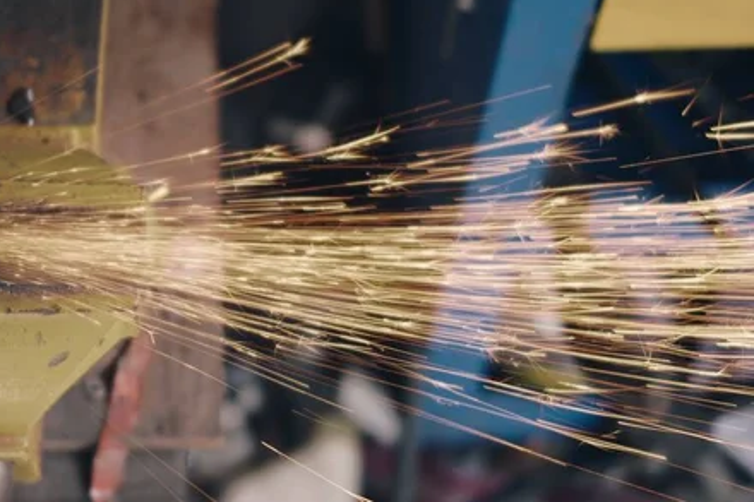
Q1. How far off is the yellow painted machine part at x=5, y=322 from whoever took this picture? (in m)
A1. 0.819 m.

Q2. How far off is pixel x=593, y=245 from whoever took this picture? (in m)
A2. 1.076 m.

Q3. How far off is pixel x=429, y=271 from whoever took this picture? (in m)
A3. 1.118 m.

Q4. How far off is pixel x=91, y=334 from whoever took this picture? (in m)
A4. 0.833 m.

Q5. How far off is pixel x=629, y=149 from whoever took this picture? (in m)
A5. 1.104 m.

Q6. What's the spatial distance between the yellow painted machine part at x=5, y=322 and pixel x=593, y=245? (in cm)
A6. 48.9 cm.

